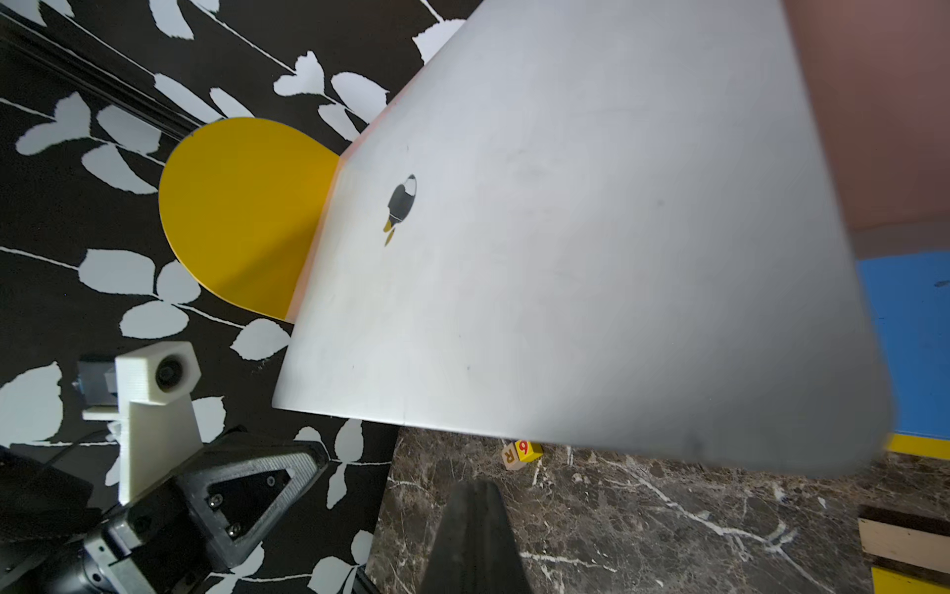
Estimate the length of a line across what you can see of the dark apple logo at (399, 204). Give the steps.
Physical size ≈ 3.4 cm
Opposite edges: (388, 232), (413, 175)
Size in the image = √((413 − 388)² + (232 − 175)²) = 62 px
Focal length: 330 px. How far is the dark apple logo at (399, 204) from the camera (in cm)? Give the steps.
Distance = focal length × physical size ÷ size in the image = 330 × 3.4 ÷ 62 = 18.1 cm
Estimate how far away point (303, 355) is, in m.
0.24
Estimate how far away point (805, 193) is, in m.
0.06
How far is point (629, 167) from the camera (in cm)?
8.4
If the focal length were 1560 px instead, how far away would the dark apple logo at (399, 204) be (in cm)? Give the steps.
Distance = focal length × physical size ÷ size in the image = 1560 × 3.4 ÷ 62 = 85.5 cm
